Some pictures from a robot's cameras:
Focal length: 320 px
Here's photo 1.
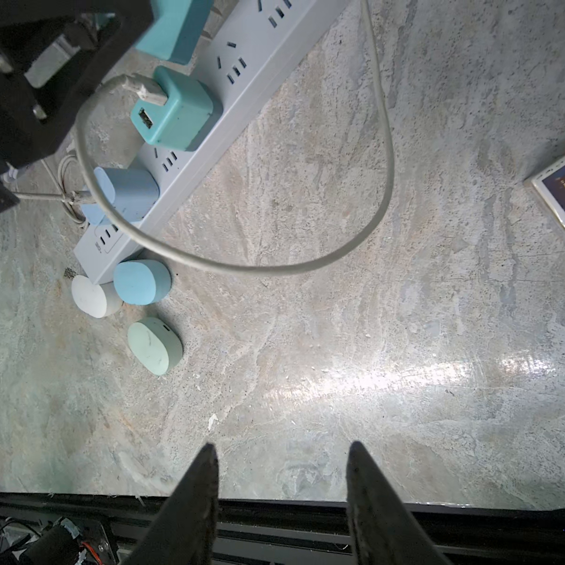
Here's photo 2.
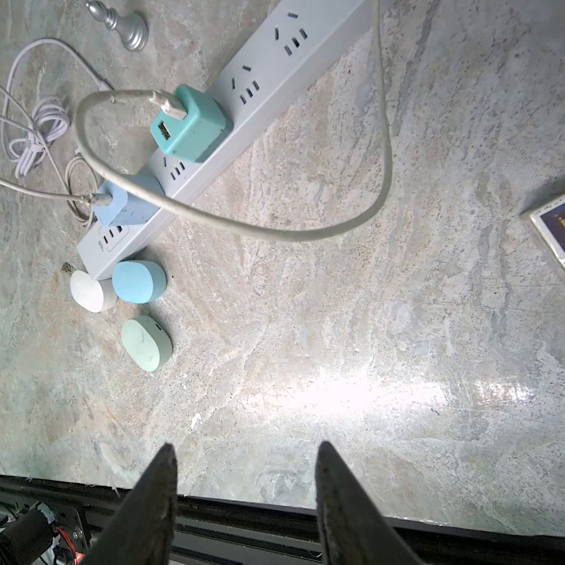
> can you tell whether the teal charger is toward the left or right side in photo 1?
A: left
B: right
A
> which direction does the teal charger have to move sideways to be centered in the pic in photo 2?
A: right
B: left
A
